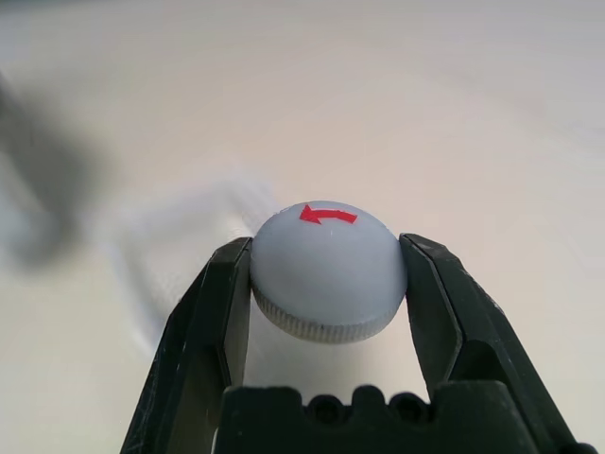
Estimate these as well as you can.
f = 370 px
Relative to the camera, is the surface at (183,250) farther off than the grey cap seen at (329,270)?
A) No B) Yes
B
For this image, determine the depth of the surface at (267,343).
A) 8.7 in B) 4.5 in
A
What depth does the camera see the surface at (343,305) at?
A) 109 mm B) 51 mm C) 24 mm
A
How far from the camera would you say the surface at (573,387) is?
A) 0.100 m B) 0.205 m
B
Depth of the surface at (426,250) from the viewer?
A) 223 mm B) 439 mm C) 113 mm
C
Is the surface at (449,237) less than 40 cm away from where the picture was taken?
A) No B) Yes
B
